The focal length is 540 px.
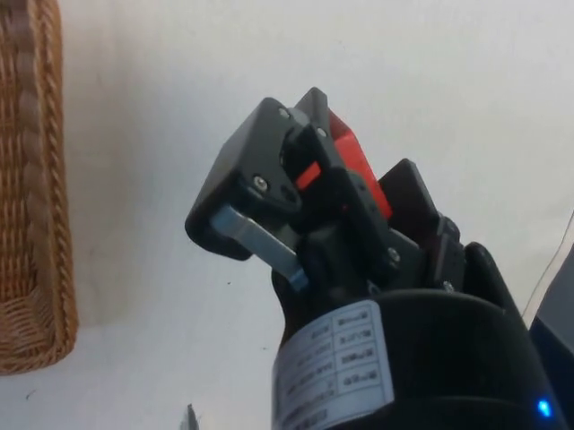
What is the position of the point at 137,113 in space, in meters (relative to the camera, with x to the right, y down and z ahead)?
(-0.111, -0.082, 0.401)

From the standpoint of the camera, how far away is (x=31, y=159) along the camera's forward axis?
36.1 cm

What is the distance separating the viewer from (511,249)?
597 millimetres

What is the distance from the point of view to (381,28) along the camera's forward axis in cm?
42.1

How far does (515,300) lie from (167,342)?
1.322 ft

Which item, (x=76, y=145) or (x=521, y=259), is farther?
(x=521, y=259)

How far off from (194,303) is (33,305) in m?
0.136

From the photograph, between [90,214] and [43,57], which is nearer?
[43,57]

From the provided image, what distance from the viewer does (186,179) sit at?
440mm

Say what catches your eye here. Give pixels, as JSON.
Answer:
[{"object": "cube", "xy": [357, 160]}]

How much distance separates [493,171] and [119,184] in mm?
346

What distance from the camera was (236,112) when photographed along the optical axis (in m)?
0.422

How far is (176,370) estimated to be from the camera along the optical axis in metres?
0.549

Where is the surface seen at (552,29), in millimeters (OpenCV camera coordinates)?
(222, -165, 464)

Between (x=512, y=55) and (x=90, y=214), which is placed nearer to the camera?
(x=90, y=214)

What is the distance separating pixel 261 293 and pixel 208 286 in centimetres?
5.4

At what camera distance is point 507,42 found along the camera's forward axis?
0.459 metres

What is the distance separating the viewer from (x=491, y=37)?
0.452 metres
